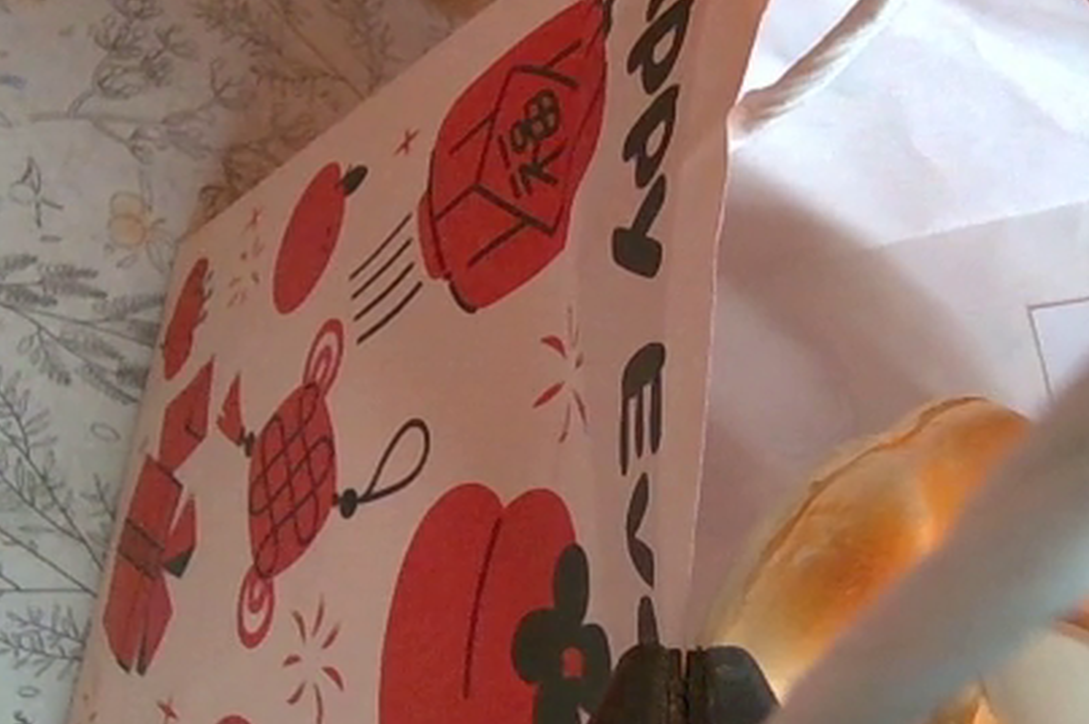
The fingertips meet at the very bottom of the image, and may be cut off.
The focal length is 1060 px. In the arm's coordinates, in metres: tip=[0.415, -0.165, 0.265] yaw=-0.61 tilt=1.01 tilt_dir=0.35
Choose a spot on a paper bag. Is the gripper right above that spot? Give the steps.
Paper bag: pixel (412, 511)
Spot straight below the gripper: (39, 676)
Error right in the image ≈ 0.011 m
Error up in the image ≈ 0.026 m
Image right, in the arm's axes = (cos(yaw), sin(yaw)) = (cos(-0.61), sin(-0.61)) = (0.820, -0.573)
Image up, in the arm's axes = (-sin(yaw), cos(yaw)) = (0.573, 0.820)
Move = error right × image right + error up × image up = 0.011 × (0.820, -0.573) + 0.026 × (0.573, 0.820) = (0.024, 0.015) m
New position = tip + move = (0.415, -0.165) + (0.024, 0.015) = (0.439, -0.150) m
Distance to move = √(0.024² + 0.015²) = 0.028 m
Lined up (within 0.02 m)? 0.028 ≥ 0.02, so no
